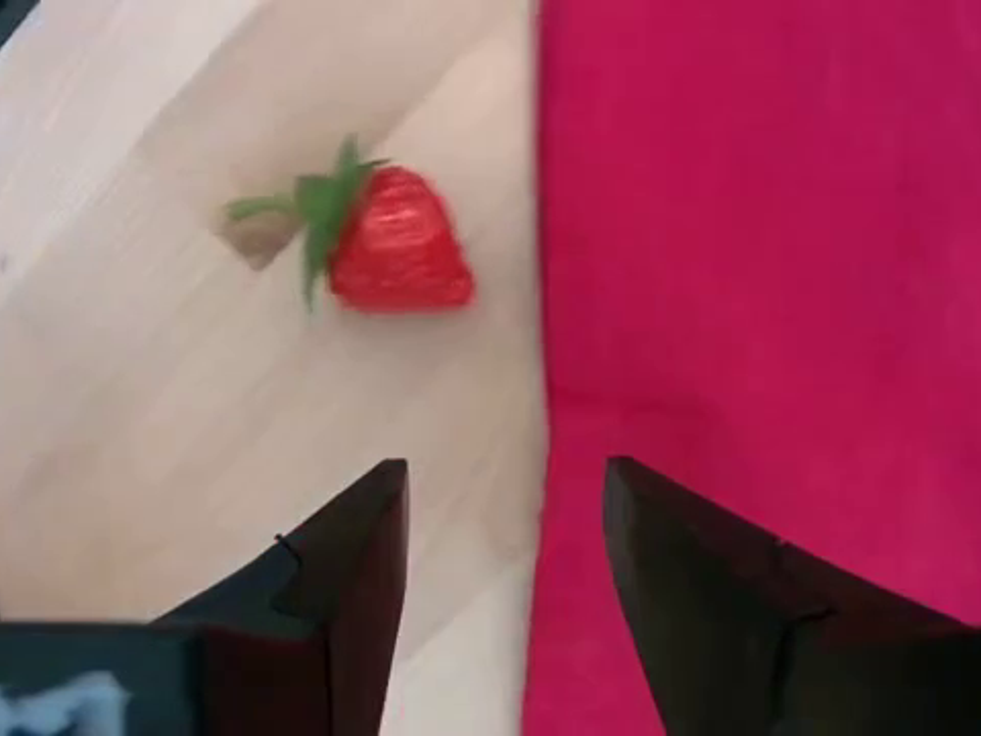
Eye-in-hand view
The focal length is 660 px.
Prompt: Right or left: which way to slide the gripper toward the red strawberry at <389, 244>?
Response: left

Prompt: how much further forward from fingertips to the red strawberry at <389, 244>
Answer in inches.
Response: 1.4 in

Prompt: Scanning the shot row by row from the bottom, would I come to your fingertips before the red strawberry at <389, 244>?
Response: yes

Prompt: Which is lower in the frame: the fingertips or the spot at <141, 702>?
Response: the spot at <141, 702>

